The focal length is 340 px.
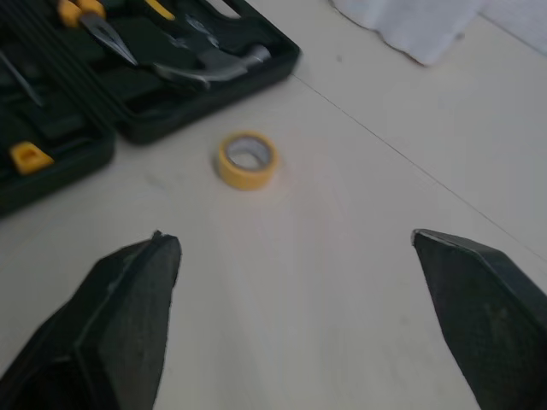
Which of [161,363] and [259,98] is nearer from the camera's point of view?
[161,363]

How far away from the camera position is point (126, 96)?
254 millimetres

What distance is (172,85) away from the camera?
27.8 cm

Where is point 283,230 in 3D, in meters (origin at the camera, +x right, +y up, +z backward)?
(0.007, -0.021, -0.264)

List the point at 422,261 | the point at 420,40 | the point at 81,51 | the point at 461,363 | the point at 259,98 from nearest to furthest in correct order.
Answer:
1. the point at 461,363
2. the point at 422,261
3. the point at 81,51
4. the point at 259,98
5. the point at 420,40

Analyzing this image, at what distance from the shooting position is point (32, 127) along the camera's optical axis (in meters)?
0.227

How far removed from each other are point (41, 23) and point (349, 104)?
0.932 feet

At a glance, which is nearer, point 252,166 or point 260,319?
point 260,319

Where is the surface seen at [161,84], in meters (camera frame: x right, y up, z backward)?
(-0.091, 0.096, -0.273)

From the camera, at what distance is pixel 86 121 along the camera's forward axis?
0.239 m

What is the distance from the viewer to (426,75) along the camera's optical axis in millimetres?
430

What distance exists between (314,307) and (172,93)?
0.203 metres

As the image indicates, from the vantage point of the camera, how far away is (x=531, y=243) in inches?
13.01

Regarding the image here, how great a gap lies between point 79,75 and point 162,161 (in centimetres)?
8.7

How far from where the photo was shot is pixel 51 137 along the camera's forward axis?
227 millimetres

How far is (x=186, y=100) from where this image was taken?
0.884ft

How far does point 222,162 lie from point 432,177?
21.6 cm

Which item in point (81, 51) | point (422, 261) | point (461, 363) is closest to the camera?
point (461, 363)

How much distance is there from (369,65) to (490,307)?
398 mm

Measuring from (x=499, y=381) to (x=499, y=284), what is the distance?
19 mm

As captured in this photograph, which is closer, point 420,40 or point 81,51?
point 81,51

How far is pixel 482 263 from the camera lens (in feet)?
0.229

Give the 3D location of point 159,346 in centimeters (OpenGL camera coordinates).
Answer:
(-2.7, -3.4, -7.8)
